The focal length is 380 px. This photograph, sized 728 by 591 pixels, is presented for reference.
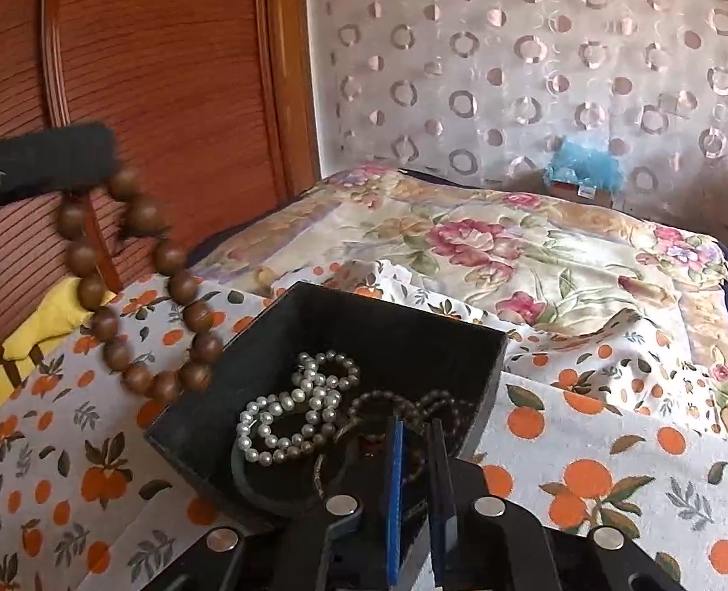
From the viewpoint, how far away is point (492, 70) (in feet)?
5.071

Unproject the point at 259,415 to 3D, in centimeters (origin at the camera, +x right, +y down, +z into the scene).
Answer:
(-6.1, 6.6, 20.5)

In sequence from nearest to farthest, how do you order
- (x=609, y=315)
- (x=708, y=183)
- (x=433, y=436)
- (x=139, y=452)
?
(x=433, y=436)
(x=139, y=452)
(x=609, y=315)
(x=708, y=183)

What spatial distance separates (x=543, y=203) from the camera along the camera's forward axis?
1118 millimetres

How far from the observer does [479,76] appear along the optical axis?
1.596 meters

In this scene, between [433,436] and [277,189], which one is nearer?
[433,436]

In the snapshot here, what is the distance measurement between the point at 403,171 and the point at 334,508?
139.1cm

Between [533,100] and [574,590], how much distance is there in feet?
6.404

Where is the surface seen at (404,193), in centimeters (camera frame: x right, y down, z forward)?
(12.9, -34.8, 126.6)

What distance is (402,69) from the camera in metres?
1.753

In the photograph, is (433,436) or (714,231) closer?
(433,436)

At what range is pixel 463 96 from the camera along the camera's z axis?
5.555 ft

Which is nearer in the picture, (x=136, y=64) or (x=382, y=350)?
(x=382, y=350)

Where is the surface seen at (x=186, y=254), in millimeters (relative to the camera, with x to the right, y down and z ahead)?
(-497, -124, 988)

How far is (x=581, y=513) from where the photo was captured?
0.460ft

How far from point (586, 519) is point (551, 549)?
0.383 feet

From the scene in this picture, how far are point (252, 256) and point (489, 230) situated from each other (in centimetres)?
63.7

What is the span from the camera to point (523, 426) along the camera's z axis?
188 mm

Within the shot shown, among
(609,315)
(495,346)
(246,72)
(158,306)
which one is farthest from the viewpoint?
(246,72)

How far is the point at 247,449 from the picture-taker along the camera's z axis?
0.616 ft

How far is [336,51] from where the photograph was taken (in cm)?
184.7

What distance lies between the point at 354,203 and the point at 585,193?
1.034 metres

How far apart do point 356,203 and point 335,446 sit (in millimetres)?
1076
